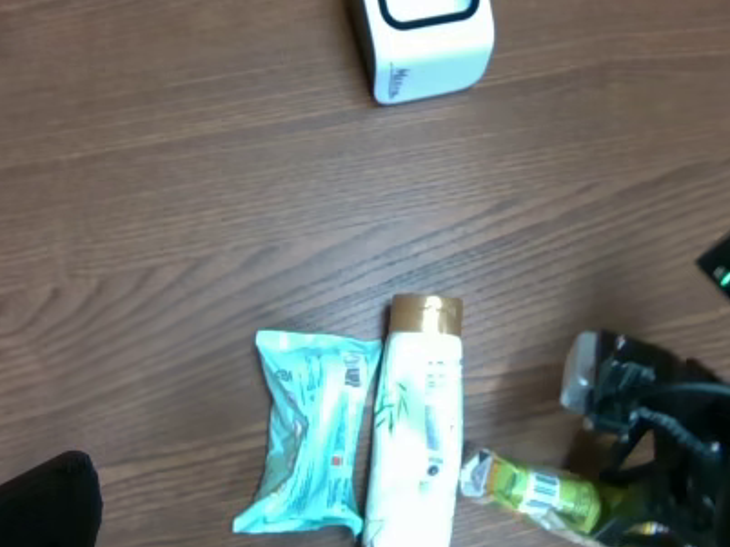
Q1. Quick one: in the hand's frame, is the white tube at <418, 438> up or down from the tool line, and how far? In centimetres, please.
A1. The gripper's vertical error to the white tube at <418, 438>, expressed in its own frame, is 17.8 cm down.

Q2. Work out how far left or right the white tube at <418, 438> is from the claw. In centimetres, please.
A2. Around 1.2 cm right.

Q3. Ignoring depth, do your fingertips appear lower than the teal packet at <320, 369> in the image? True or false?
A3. True.

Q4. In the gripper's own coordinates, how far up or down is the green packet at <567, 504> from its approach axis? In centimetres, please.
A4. Move the gripper 20.8 cm down.

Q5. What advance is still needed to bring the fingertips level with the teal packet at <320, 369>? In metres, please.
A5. It's 0.244 m.

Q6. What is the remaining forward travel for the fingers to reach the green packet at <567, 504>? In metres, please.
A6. Something like 0.190 m.

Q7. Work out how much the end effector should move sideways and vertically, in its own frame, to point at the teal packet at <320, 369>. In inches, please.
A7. The gripper should go 2.0 in left and 5.8 in down.

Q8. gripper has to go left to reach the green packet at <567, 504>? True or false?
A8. false

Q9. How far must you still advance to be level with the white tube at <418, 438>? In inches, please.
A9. Still 8.4 in.

